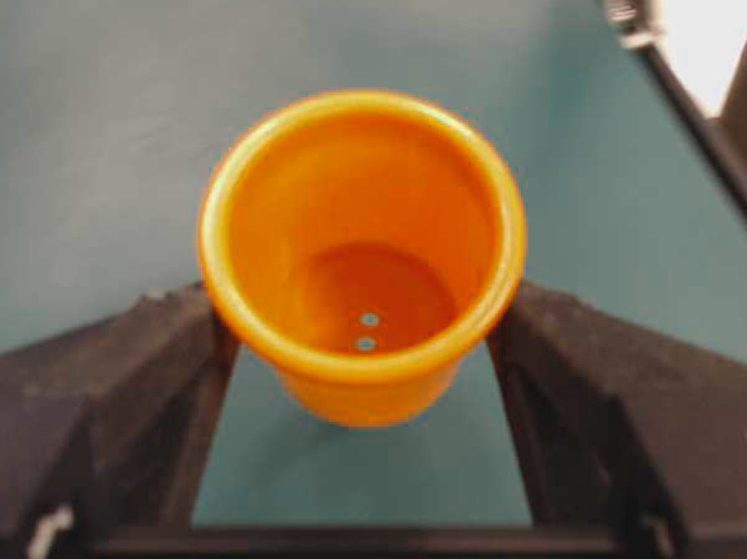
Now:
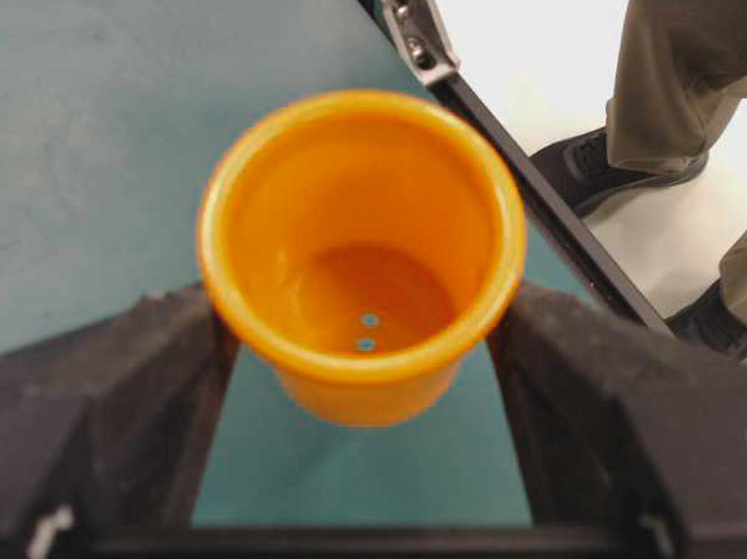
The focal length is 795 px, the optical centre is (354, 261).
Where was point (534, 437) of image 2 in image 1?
on the gripper
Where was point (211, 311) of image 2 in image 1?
on the gripper
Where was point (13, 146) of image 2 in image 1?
[227, 53]
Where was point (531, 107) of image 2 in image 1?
hidden
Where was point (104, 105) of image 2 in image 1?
[317, 26]
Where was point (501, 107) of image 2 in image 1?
hidden
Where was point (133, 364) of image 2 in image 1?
on the gripper
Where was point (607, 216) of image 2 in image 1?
hidden
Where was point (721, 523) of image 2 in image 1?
on the gripper
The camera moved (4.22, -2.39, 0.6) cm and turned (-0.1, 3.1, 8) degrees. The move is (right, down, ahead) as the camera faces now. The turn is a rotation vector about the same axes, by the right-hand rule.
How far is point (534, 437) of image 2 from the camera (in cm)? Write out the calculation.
Same point in image 1: it moves with the camera, so can't triangulate
Depth by eye ≈ 13.0 cm
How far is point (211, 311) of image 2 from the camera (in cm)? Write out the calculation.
Same point in image 1: it moves with the camera, so can't triangulate
Depth by eye ≈ 13.4 cm
